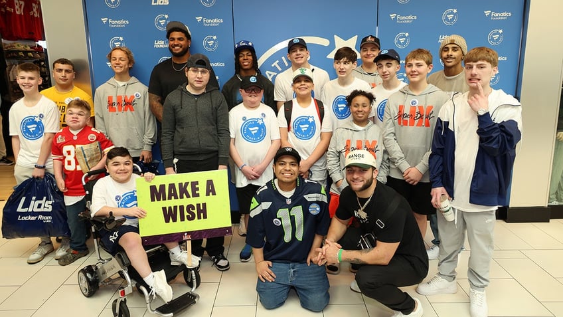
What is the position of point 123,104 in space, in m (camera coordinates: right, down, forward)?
(-1.60, -0.55, 3.85)

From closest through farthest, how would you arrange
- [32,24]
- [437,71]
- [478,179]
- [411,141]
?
1. [478,179]
2. [411,141]
3. [437,71]
4. [32,24]

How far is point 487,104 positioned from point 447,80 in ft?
3.63

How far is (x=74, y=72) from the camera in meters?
4.11

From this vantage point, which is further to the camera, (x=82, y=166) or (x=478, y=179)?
(x=82, y=166)

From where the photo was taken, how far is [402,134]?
318cm

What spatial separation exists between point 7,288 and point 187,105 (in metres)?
2.14

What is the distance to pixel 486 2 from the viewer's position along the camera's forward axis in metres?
4.19

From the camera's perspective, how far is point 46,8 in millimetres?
4160

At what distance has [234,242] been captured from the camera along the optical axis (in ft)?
13.3

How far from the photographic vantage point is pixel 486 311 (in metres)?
2.68

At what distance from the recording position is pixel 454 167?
270 centimetres

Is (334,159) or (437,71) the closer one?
(334,159)

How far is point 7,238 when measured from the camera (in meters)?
3.90

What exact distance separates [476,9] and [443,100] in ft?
6.01

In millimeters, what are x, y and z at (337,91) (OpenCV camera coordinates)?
(527, -629, 3568)

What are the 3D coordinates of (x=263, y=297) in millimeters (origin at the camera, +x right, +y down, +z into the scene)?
(-130, 1024, 2805)

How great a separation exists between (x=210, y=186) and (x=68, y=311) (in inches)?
55.3

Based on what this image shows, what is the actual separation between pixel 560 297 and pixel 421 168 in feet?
4.66

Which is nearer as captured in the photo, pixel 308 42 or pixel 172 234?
pixel 172 234

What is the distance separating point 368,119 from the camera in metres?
3.43

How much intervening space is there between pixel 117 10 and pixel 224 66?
1299 millimetres

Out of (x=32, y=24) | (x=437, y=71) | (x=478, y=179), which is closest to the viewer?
(x=478, y=179)
